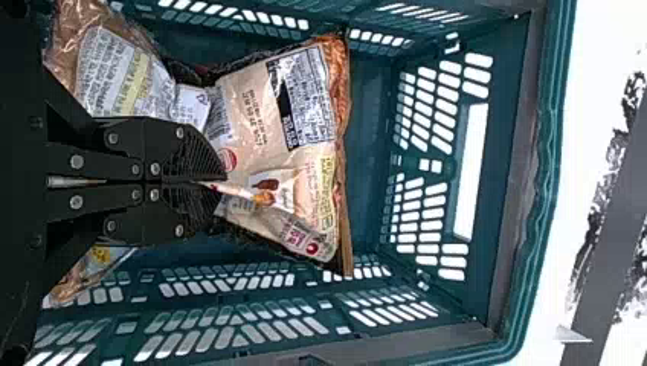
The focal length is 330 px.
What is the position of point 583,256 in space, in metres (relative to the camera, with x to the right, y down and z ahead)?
(1.285, 0.374, 1.619)

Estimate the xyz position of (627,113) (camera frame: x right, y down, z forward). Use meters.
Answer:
(1.450, -0.324, 1.564)

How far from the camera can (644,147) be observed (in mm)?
1644

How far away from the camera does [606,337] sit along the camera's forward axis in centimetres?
179.3

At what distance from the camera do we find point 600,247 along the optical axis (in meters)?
1.654

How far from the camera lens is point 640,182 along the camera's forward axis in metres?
1.676

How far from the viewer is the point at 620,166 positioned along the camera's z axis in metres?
1.606

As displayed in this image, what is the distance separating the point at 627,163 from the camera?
1622 mm

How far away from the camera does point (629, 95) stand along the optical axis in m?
1.548

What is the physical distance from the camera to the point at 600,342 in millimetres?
1783

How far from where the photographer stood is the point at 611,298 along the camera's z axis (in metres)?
1.750
